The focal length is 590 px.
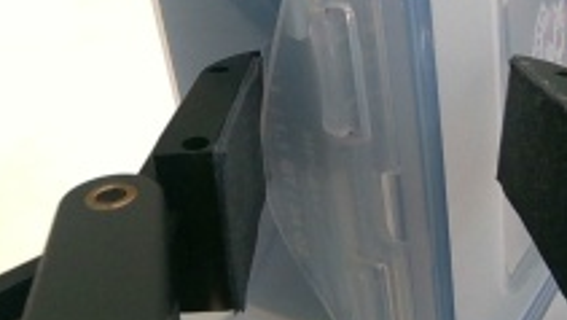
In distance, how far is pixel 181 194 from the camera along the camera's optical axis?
85mm

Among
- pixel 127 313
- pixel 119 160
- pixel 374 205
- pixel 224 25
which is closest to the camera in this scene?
pixel 127 313

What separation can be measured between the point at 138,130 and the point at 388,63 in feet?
1.162

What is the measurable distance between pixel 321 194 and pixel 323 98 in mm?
25

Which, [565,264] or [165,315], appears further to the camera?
[565,264]

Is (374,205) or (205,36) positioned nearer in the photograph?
(374,205)

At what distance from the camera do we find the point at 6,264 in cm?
34.4

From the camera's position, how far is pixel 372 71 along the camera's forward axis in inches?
4.02

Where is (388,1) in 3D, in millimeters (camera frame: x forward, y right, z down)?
(95, 18, -27)

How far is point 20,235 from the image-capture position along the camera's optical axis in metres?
0.358

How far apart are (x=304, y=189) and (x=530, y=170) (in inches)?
1.99

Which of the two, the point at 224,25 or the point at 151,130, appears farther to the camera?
the point at 151,130

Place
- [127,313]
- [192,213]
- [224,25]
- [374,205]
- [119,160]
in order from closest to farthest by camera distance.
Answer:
1. [127,313]
2. [192,213]
3. [374,205]
4. [224,25]
5. [119,160]

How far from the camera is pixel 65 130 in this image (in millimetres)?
416

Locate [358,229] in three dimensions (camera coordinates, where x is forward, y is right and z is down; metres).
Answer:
(0.124, 0.016, 0.015)

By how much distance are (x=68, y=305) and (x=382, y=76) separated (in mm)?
62

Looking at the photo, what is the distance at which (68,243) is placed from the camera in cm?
7.0

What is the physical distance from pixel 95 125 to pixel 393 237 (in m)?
0.346

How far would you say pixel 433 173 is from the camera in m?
0.105

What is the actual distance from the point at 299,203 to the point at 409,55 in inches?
2.03

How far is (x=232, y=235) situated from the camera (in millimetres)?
87

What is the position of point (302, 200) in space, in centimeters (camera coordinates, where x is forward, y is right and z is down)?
(13.5, 0.5, 0.9)

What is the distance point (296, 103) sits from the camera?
121mm
